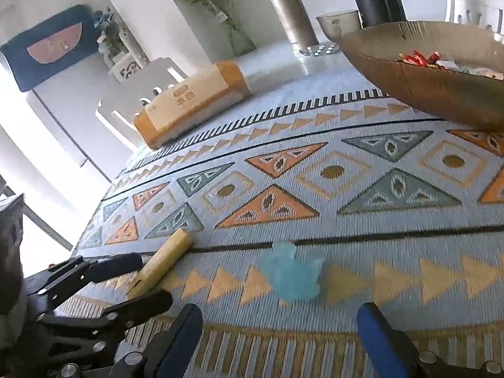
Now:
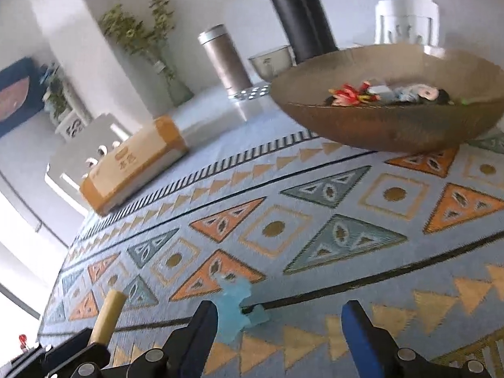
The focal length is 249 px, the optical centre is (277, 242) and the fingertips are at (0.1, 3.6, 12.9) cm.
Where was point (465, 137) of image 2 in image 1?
out of view
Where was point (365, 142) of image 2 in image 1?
[431, 106]
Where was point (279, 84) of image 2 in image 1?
[349, 39]
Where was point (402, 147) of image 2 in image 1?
[465, 119]
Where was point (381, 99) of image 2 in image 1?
[449, 73]
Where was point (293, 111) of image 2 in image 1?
[363, 64]
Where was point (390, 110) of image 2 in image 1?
[460, 77]
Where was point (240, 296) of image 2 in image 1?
[290, 231]
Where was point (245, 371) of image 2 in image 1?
[283, 304]
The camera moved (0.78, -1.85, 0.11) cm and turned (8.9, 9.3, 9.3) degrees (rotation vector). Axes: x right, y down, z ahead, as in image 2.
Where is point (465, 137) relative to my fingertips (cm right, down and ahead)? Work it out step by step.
Same point in image 1: out of view, so can't triangulate
Depth by eye ≈ 13.6 cm
Right of the camera ≈ 14.2 cm
Down from the camera ≈ -7.9 cm
Offset = (right, down, depth) - fingertips = (14.2, -7.9, 13.6) - (0.1, 3.6, 12.9) = (14.1, -11.5, 0.7) cm
Is that point where the fingertips would close? no
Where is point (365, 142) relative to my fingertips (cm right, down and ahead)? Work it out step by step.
Same point in image 1: (431, 106)
Lens distortion: too large to triangulate
Depth by eye ≈ 17.9 cm
Right of the camera ≈ 7.0 cm
Down from the camera ≈ -8.0 cm
Offset = (right, down, depth) - fingertips = (7.0, -8.0, 17.9) - (0.1, 3.6, 12.9) = (6.9, -11.6, 5.0) cm
Is that point where the fingertips would close? no
